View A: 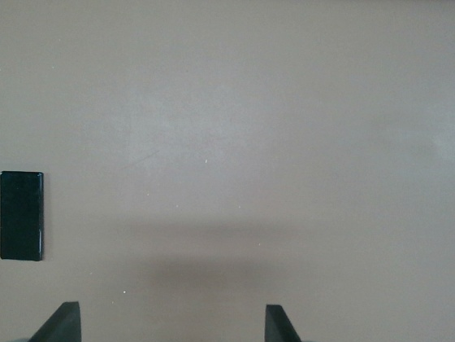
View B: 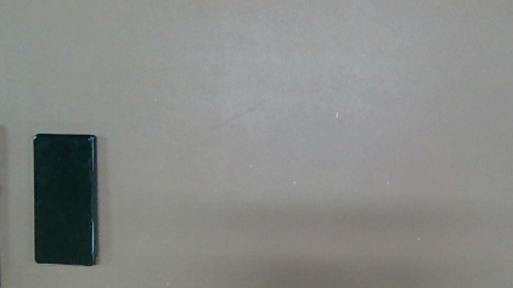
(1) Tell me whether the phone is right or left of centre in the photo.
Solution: left
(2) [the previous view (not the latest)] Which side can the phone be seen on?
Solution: left
